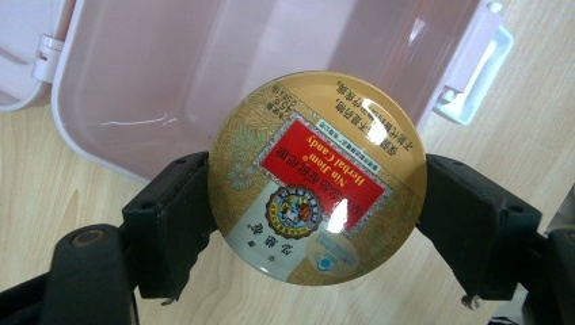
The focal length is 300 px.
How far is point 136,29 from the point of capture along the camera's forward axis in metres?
0.164

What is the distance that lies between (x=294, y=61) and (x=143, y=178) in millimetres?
158

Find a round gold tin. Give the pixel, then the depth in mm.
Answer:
(316, 178), 89 mm

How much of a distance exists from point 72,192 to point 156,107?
14.9cm

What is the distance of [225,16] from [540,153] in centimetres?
28.2

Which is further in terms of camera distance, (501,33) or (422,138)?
(422,138)

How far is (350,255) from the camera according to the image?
94mm

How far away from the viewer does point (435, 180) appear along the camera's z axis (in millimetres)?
87

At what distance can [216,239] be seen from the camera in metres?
0.277

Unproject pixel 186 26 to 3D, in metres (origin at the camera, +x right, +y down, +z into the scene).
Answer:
(-0.075, -0.102, 0.218)

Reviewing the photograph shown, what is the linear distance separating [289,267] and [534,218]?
6.6 cm

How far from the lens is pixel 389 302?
0.273 meters

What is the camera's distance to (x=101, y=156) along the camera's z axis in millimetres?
138

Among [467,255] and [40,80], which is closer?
[467,255]

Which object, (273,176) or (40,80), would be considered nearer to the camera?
(273,176)

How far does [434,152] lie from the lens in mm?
247

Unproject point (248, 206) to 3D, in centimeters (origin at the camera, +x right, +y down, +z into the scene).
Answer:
(-1.2, 1.4, 9.2)

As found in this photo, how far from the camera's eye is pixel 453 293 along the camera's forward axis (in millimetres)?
266
